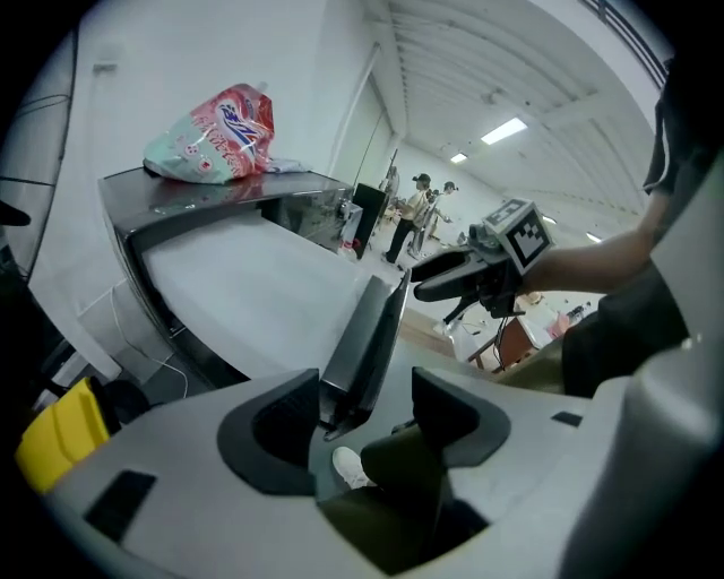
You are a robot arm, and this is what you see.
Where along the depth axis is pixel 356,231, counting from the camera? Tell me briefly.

Pixel 356,231 appears at a camera distance of 232.8 cm.

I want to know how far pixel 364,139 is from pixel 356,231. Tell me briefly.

Pixel 356,231 lies at a distance from pixel 364,139 of about 194.6 cm.

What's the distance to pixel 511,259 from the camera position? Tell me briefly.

The z-distance from the camera to pixel 511,259 is 16.4 cm.

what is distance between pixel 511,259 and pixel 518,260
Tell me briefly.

The actual distance between pixel 511,259 and pixel 518,260 is close to 0.9 cm.

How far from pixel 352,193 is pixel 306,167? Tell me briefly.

Pixel 306,167 and pixel 352,193 sit about 18.4 cm from each other.

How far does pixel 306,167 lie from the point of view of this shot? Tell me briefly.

Pixel 306,167 appears at a camera distance of 48.8 cm.

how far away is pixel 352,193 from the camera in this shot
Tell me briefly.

Pixel 352,193 sits 52.7 cm from the camera.

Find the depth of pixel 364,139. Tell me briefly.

Relative to the camera, pixel 364,139 sits at a depth of 256.3 cm.

